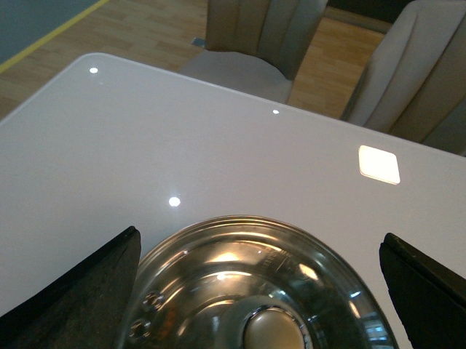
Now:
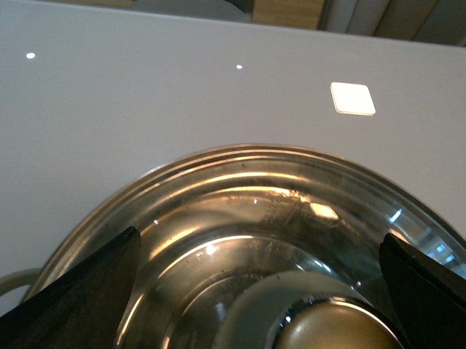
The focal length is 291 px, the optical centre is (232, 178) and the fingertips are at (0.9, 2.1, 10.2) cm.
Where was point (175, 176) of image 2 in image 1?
[211, 227]
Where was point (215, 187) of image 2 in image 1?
[234, 238]
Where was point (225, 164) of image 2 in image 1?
[243, 225]
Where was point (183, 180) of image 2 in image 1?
[215, 230]
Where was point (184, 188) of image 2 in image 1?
[214, 235]
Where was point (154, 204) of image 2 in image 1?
[193, 242]
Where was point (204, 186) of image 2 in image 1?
[227, 236]
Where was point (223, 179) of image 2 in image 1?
[240, 234]
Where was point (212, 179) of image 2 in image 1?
[233, 233]
